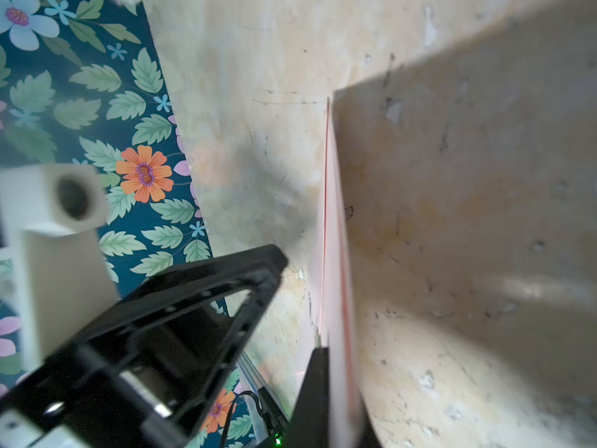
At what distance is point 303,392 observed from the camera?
7.7 centimetres

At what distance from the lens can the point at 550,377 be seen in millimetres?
64

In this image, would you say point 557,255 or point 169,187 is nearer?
point 557,255

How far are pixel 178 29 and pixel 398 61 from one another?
0.333m

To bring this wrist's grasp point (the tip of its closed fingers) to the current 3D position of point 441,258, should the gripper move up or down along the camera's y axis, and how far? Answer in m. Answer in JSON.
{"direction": "up", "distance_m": 0.037}

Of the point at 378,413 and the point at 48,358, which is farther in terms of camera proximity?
the point at 378,413

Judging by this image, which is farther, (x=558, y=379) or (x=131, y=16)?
(x=131, y=16)

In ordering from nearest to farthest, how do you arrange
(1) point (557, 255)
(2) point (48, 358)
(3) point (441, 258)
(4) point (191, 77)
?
(1) point (557, 255) → (3) point (441, 258) → (2) point (48, 358) → (4) point (191, 77)

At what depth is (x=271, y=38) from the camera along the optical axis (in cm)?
14.1

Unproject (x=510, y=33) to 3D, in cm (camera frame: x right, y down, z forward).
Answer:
(5.1, -4.2, 5.4)

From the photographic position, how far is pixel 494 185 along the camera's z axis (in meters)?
0.064

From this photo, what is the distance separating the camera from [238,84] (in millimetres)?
195

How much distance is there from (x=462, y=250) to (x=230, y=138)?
0.722 ft

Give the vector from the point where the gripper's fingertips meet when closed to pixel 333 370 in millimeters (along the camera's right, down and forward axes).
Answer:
(1, -6, -18)

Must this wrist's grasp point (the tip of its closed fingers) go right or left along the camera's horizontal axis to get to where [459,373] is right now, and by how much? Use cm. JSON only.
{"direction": "right", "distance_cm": 5.0}

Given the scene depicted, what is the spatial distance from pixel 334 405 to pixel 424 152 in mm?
75

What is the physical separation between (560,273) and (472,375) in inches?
1.86

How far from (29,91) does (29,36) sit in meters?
0.078

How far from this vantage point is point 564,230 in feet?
0.177

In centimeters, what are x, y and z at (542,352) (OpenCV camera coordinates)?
(6.8, 3.3, 6.4)

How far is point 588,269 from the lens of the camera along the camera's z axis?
0.052m

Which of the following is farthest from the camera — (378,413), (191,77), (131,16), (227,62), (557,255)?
(131,16)

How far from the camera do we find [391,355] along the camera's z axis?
119mm

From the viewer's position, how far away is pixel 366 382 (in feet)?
0.472

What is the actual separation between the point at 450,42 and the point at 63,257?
177mm

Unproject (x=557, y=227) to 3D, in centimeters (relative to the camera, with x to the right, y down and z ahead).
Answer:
(6.3, 0.1, 5.5)

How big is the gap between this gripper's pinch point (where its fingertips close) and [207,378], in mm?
61
